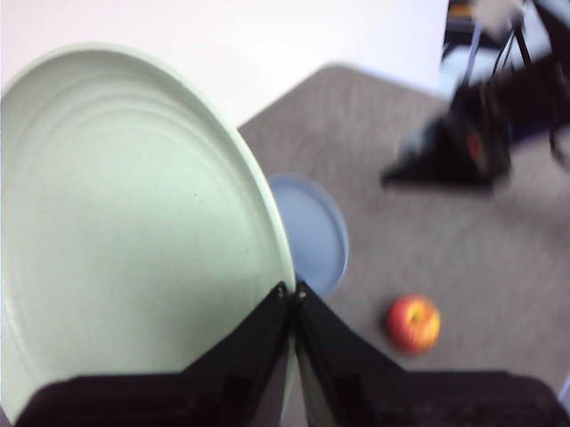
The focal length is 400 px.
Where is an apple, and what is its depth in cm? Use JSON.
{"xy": [414, 318], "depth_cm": 57.0}
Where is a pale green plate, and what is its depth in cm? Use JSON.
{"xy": [145, 242], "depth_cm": 17.9}
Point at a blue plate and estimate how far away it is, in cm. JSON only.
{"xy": [313, 221], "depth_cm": 62.5}
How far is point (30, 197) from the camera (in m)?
0.192
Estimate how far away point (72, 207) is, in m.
0.188
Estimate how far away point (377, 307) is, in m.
0.649
